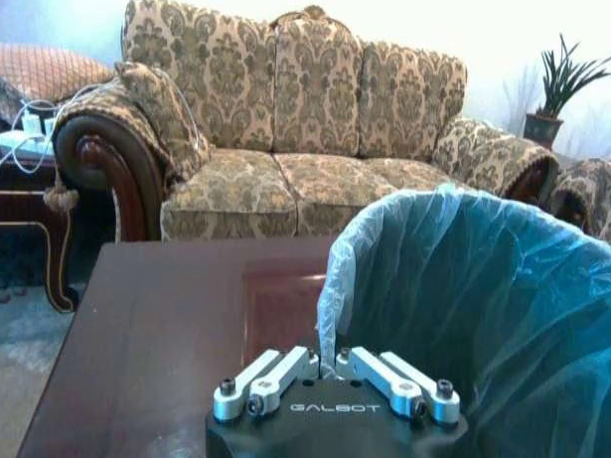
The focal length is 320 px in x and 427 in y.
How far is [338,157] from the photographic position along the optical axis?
181.9cm

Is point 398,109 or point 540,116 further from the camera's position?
point 540,116

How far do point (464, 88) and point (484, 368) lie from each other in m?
2.132

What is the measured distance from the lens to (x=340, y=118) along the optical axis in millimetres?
1854

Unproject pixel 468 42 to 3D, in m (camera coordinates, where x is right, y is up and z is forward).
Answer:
(1.181, 1.019, 2.328)

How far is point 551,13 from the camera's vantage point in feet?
8.003

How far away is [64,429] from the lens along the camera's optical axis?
42.1 centimetres

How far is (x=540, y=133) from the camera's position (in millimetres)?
2456

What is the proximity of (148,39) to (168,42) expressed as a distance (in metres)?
0.086

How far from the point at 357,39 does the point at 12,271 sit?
1.877 meters

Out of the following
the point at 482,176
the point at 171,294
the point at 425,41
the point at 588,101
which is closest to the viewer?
the point at 171,294

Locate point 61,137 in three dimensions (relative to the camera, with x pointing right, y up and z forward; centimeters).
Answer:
(-80.4, 22.5, 105.3)

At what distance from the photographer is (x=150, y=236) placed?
1.208 metres

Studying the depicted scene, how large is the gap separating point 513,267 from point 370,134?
1.723 m

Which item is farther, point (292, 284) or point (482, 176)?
point (482, 176)

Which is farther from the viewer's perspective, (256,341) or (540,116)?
(540,116)

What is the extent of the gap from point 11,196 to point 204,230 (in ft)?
2.200

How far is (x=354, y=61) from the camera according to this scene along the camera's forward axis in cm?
185.2

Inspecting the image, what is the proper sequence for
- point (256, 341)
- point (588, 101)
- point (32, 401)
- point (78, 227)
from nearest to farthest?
point (256, 341) → point (32, 401) → point (78, 227) → point (588, 101)

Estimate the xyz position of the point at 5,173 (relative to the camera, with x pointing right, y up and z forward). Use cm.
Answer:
(-103.3, 14.3, 110.2)

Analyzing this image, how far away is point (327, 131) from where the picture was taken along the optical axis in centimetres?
183.6

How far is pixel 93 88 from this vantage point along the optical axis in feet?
4.227

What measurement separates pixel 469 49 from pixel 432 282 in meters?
2.544
